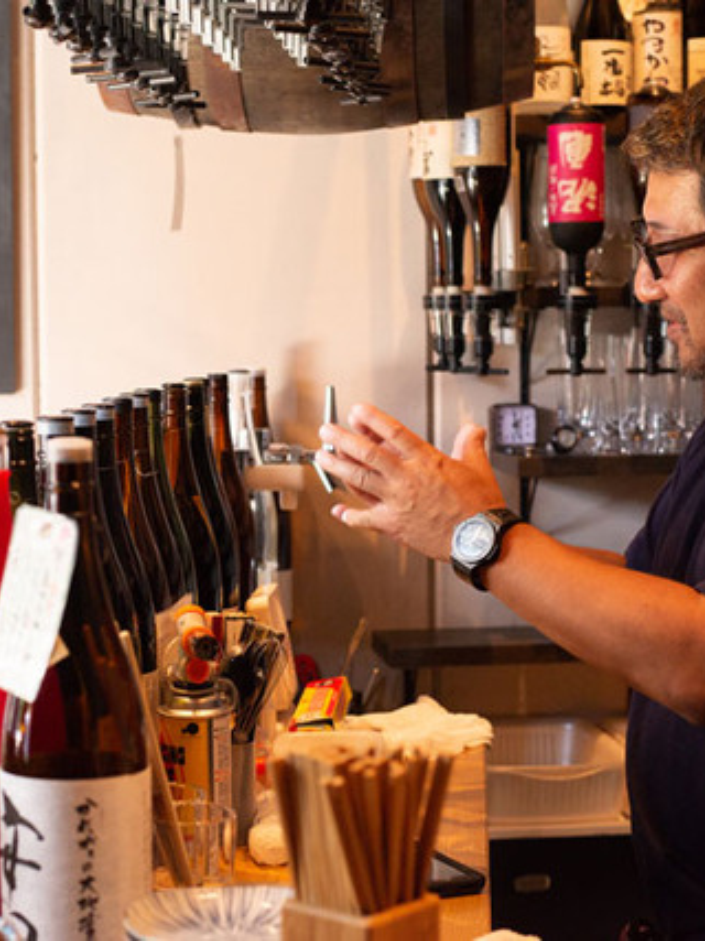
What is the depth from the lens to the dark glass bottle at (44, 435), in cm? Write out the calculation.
Edges: (41, 415), (44, 494)
Real size parallel to the image plane ≈ 7.1 cm
Apparent size = √((44 − 41)² + (494 − 415)²) = 79 px
Focal length ≈ 1450 px
Distance from the camera = focal length × real size ÷ apparent size = 1450 × 7.1 ÷ 79 = 130.3 cm
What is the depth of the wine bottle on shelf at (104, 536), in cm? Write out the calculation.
Edges: (84, 408), (135, 644)
Real size parallel to the image plane ≈ 24.9 cm
Apparent size = √((135 − 84)² + (644 − 408)²) = 241 px
Distance from the camera = focal length × real size ÷ apparent size = 1450 × 24.9 ÷ 241 = 149.8 cm
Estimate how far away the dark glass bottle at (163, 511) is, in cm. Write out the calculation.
Edges: (139, 390), (182, 601)
Real size parallel to the image plane ≈ 27.9 cm
Apparent size = √((182 − 139)² + (601 − 390)²) = 215 px
Distance from the camera = focal length × real size ÷ apparent size = 1450 × 27.9 ÷ 215 = 188.2 cm
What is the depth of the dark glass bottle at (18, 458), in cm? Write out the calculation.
Edges: (17, 420), (26, 504)
Real size parallel to the image plane ≈ 8.1 cm
Apparent size = √((26 − 17)² + (504 − 420)²) = 84 px
Distance from the camera = focal length × real size ÷ apparent size = 1450 × 8.1 ÷ 84 = 139.8 cm
